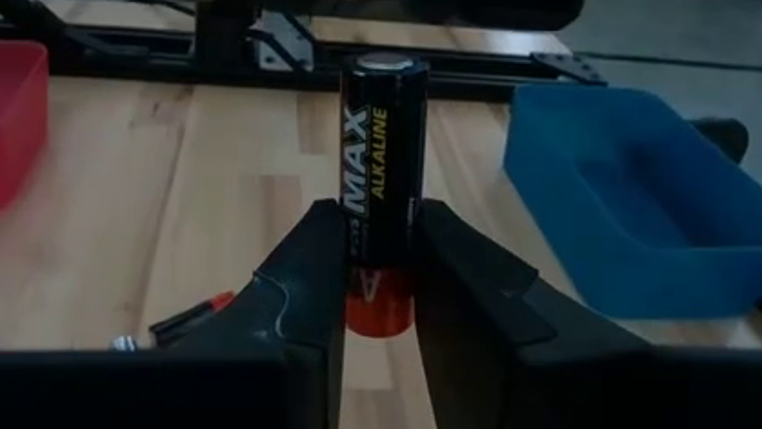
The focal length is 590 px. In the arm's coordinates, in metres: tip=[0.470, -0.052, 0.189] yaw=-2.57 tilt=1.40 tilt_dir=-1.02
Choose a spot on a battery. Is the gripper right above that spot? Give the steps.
Battery: pixel (386, 77)
Where the gripper would land: (374, 228)
Gap right in the picture ≈ -0.004 m
Gap up in the picture ≈ -0.006 m, ignoring height (the point only appears above the landing spot because of the viewpoint)
Picture right, in the arm's axes = (cos(yaw), sin(yaw)) = (cos(-2.57), sin(-2.57)) = (-0.841, -0.541)
Picture up, in the arm's axes = (-sin(yaw), cos(yaw)) = (0.541, -0.841)
Move = gap right · picture right + gap up · picture up = -0.004 · (-0.841, -0.541) + (-0.006) · (0.541, -0.841) = (0.000, 0.007) m
Goal = tip + move = (0.470, -0.052) + (0.000, 0.007) = (0.470, -0.045) m
Length of the move = √(0.000² + 0.007²) = 0.007 m
Lined up (within 0.02 m)? 0.007 < 0.02, so yes
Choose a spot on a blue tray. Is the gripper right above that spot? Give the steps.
Blue tray: pixel (661, 228)
Where the gripper would land: (374, 228)
Gap right in the picture ≈ 0.262 m
Gap up in the picture ≈ 0.251 m
Picture right, in the arm's axes = (cos(yaw), sin(yaw)) = (cos(-2.57), sin(-2.57)) = (-0.841, -0.541)
Picture up, in the arm's axes = (-sin(yaw), cos(yaw)) = (0.541, -0.841)
Move = gap right · picture right + gap up · picture up = 0.262 · (-0.841, -0.541) + 0.251 · (0.541, -0.841) = (-0.085, -0.353) m
Goal = tip + move = (0.470, -0.052) + (-0.085, -0.353) = (0.385, -0.405) m
Length of the move = √((-0.085)² + (-0.353)²) = 0.363 m
Lined up (within 0.02 m)? 0.363 ≥ 0.02, so no
